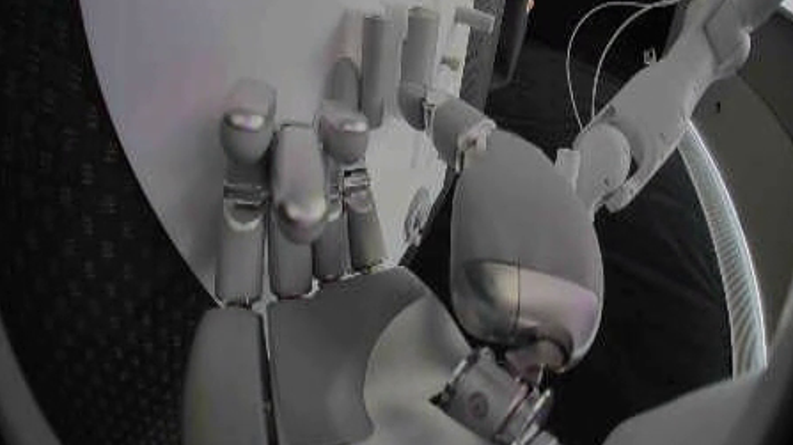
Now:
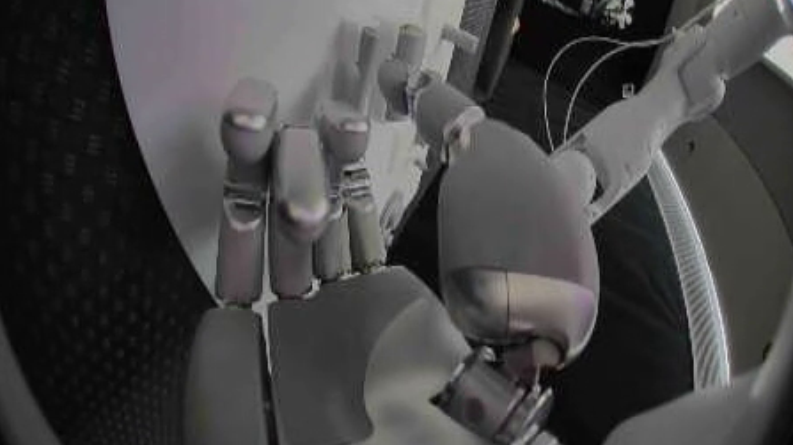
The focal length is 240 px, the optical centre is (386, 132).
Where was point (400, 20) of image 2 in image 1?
[409, 2]
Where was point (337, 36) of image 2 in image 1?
[341, 27]
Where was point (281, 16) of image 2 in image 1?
[280, 15]
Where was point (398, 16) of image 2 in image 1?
out of view
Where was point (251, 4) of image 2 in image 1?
[245, 5]
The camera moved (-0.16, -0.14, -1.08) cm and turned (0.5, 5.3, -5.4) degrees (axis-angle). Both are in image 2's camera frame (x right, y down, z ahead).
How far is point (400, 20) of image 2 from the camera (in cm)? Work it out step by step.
Same point in image 1: (409, 2)
Lens distortion: too large to triangulate
Depth ≈ 18.6 cm
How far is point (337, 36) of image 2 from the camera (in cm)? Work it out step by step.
Same point in image 1: (341, 27)
Lens distortion: too large to triangulate
Depth ≈ 13.5 cm
